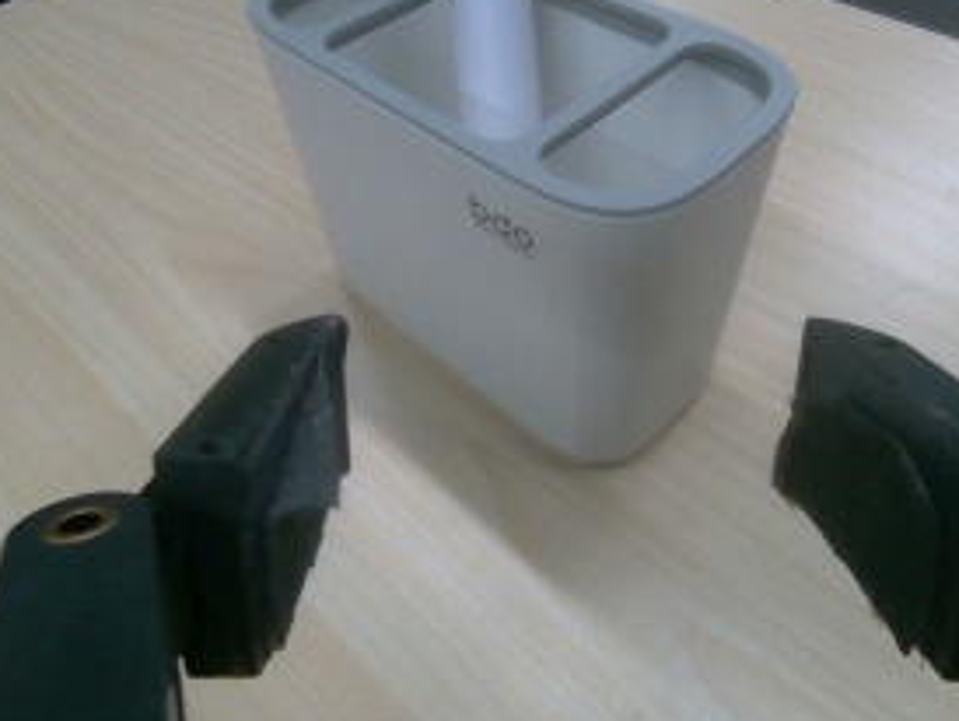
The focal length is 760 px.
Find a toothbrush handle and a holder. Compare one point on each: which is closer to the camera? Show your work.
Toothbrush handle: pixel (495, 12), depth: about 21.4 cm
Holder: pixel (530, 190), depth: about 16.0 cm
Comparison: 16.0 < 21.4
Closer to the camera: holder
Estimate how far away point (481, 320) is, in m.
0.22
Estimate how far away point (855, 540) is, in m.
0.08
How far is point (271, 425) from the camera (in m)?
0.07
